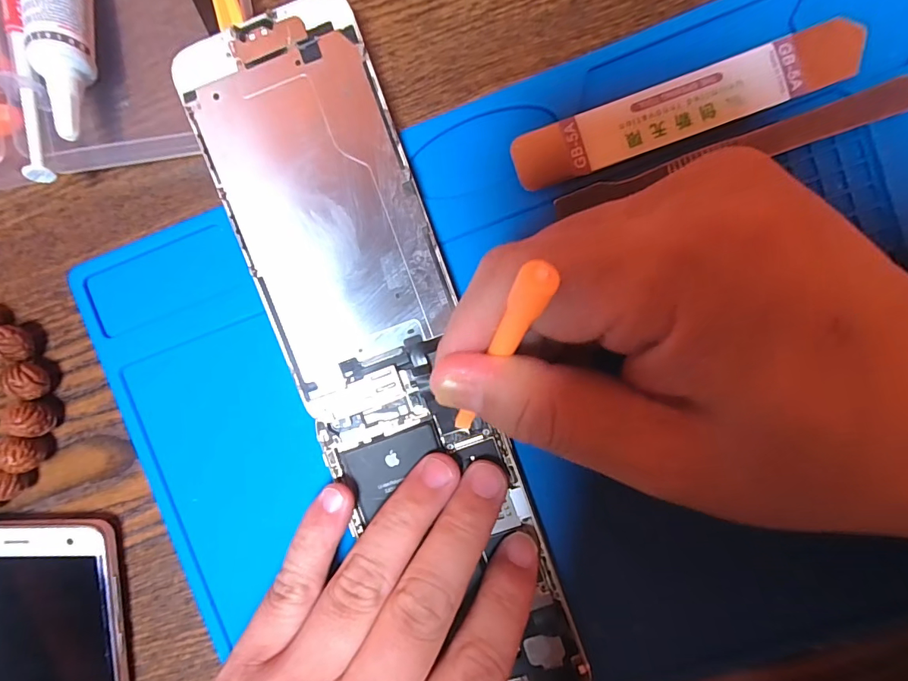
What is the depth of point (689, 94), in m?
0.155
